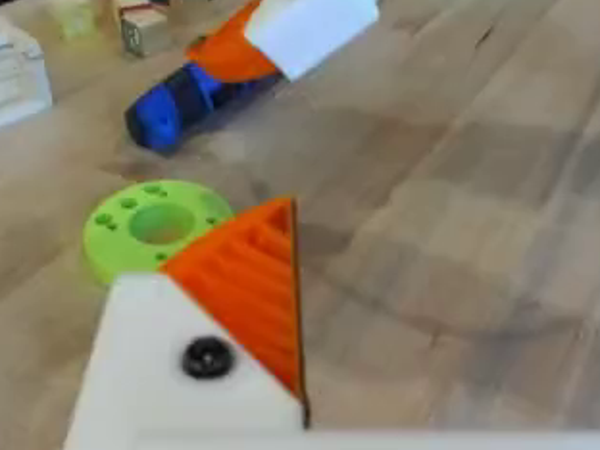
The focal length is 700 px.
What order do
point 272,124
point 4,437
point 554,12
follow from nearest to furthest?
point 4,437 → point 272,124 → point 554,12

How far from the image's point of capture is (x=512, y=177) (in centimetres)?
48.8

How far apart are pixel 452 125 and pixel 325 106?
0.328 ft

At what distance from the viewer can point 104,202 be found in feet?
1.38

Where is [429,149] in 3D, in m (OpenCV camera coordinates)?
(0.095, -0.056, 0.512)

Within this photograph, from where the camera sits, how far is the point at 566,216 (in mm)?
456

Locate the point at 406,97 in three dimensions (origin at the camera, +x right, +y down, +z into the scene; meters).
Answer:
(0.087, -0.105, 0.567)

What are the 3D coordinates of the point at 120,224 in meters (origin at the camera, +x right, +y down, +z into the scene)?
(-0.104, -0.001, 0.406)

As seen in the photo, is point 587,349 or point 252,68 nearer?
point 252,68

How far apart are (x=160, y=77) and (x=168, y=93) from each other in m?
0.11

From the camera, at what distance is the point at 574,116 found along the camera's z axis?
0.56 metres

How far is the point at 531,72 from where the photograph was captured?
0.61 meters

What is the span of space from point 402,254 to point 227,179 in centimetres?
13.1

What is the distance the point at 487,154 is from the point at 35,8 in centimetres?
45.7

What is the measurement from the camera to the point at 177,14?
2.199 ft

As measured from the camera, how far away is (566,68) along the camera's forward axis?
617mm

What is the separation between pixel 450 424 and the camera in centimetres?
33.5

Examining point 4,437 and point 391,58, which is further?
point 391,58

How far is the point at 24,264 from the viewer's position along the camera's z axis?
0.41 m

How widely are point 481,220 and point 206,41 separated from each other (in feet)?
0.71

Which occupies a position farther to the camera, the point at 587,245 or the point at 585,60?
the point at 585,60

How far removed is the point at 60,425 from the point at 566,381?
9.68 inches

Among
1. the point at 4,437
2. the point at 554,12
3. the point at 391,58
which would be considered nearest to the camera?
the point at 4,437
